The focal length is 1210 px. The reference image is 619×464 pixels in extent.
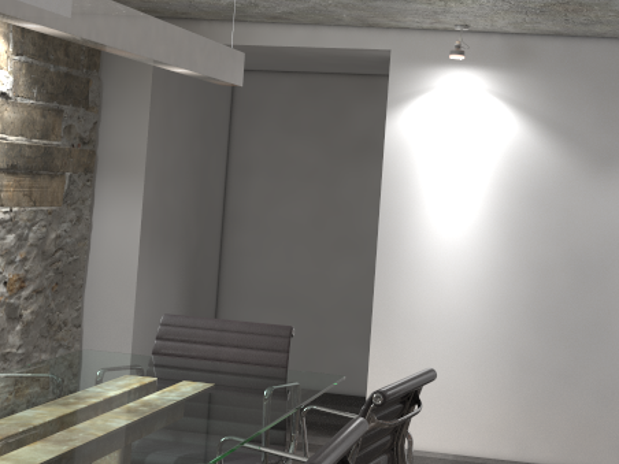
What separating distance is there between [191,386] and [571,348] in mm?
2936

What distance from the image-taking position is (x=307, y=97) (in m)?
7.74

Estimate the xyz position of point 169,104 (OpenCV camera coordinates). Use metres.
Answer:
(-0.78, -0.71, 6.82)

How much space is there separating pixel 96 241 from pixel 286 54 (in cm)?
146

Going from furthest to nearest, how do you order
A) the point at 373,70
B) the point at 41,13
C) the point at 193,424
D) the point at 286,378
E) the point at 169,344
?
the point at 373,70
the point at 169,344
the point at 286,378
the point at 193,424
the point at 41,13

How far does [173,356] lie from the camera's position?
4.20 metres

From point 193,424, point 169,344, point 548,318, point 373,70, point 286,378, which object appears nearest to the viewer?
point 193,424

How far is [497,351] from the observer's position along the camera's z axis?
612 centimetres

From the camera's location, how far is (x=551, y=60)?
6013 mm

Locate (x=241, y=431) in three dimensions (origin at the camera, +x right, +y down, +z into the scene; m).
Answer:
(-0.16, 0.49, 3.02)

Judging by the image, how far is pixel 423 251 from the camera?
20.3ft

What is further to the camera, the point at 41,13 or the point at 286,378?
the point at 286,378

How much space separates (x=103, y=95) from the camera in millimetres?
6620

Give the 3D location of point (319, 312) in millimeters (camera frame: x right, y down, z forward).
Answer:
(69, 509, 7756)

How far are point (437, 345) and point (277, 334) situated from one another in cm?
221

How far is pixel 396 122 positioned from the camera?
6220 millimetres

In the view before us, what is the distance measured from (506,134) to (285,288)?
224 cm

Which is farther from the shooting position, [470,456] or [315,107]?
[315,107]

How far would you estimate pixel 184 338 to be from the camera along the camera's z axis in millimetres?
4205

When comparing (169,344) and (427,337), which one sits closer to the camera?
(169,344)

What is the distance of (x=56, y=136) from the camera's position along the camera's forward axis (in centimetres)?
616

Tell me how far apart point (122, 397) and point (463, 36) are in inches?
133

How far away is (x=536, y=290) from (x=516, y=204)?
44 cm
